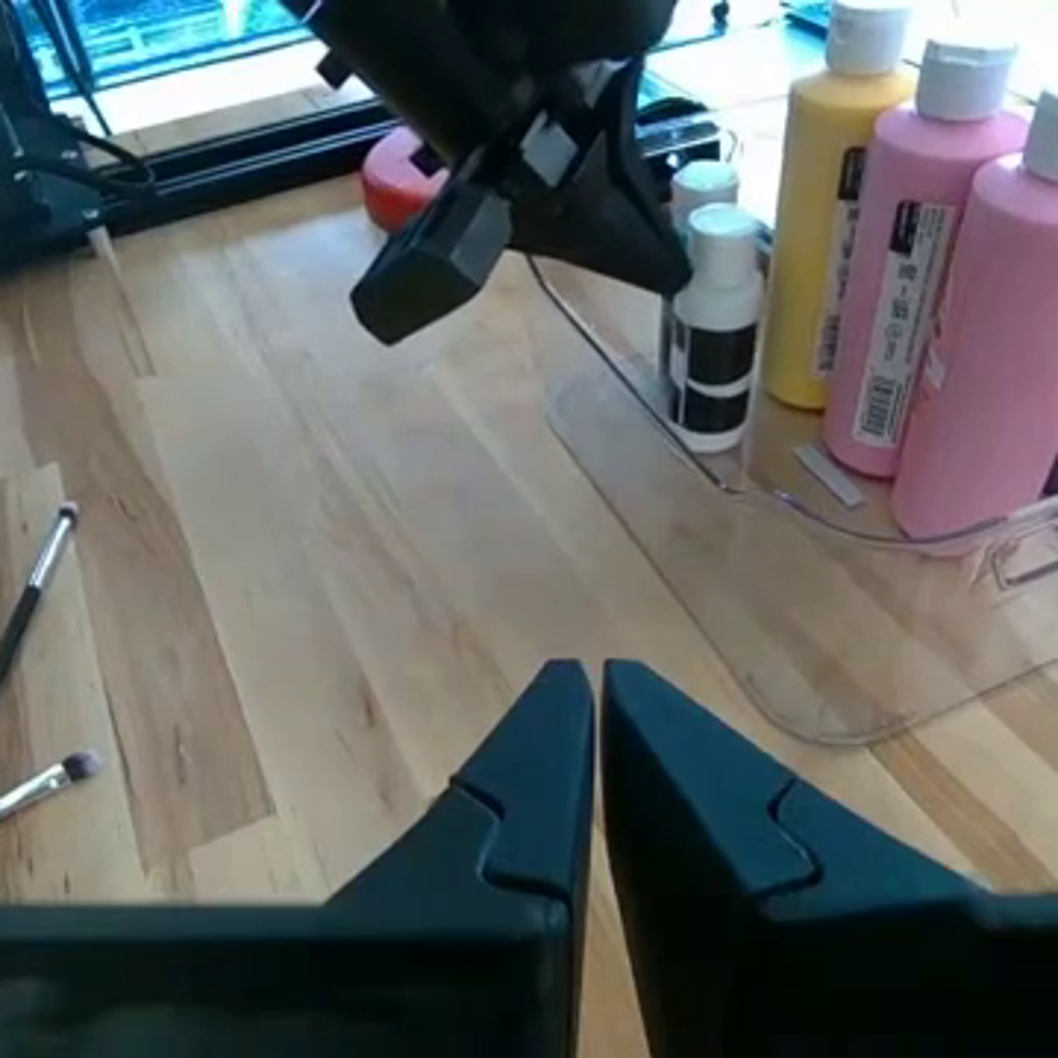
Question: Can you estimate how long the tiny white-capped bottle at (721, 298) is?
A) 6.2 cm
B) 10.4 cm
Answer: B

Question: What's the minimum gripper opening that fits around the tiny white-capped bottle at (721, 298)?
A) 6.9 cm
B) 4.8 cm
C) 3.3 cm
Answer: C

Question: What is the distance between the tiny white-capped bottle at (721, 298) and the yellow-orange bottle at (859, 86), measured point to point?
A) 4.1 cm
B) 8.6 cm
Answer: B

